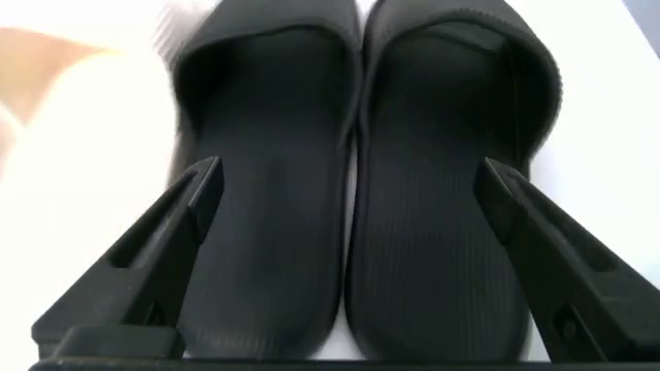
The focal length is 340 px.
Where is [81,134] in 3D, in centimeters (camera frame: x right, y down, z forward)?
(-17.9, -3.6, 24.2)

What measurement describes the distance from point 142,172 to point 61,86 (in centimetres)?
11.5

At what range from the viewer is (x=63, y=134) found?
9.56 inches

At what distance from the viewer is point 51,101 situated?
0.26 m

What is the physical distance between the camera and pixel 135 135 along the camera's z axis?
0.783 feet

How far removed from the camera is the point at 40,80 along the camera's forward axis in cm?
25.7

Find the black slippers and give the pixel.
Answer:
(262, 227)

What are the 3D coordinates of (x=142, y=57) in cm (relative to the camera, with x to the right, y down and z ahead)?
(-14.4, -9.9, 26.0)

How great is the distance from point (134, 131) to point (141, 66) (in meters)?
0.06

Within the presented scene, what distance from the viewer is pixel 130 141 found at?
23.7 centimetres

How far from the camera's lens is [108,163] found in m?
0.23

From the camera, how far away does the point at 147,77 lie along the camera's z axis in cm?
25.8

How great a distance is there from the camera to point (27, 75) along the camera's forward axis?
25.3 centimetres
